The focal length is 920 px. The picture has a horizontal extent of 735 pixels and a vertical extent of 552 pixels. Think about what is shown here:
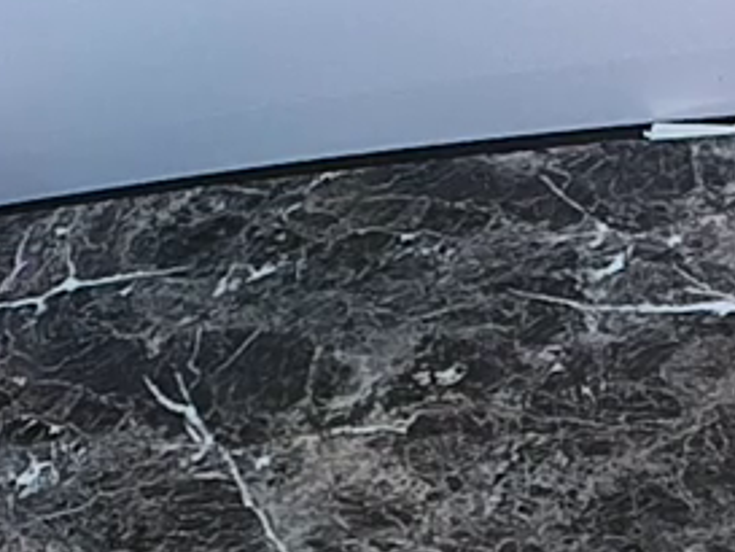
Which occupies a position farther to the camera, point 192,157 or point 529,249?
point 192,157

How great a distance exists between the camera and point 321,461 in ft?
1.544

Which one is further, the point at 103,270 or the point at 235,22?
the point at 103,270

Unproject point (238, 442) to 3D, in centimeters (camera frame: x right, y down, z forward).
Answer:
(-7.1, 9.1, 49.7)

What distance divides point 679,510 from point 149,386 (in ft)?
1.044

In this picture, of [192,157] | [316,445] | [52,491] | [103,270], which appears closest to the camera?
[316,445]

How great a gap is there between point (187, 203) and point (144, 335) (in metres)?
0.121

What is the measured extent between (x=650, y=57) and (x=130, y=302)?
372mm

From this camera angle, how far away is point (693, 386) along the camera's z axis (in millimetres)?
425

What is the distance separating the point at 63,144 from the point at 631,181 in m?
0.440

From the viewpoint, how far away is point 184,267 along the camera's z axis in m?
0.611

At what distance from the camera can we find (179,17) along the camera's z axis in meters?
0.590

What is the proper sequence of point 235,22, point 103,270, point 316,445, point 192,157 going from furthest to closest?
1. point 192,157
2. point 103,270
3. point 235,22
4. point 316,445

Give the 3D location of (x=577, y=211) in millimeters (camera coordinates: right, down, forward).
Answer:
(122, -38, 527)

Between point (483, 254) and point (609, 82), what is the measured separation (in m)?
0.144

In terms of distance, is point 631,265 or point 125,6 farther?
point 125,6

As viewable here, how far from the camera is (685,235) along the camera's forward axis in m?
0.488

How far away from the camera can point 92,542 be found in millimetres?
483

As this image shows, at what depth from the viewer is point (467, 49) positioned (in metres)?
0.565

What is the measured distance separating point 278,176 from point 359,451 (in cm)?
24.3

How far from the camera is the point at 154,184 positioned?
0.722 meters

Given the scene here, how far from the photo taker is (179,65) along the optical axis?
0.624m

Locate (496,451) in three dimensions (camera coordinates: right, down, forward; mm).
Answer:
(63, 85, 441)
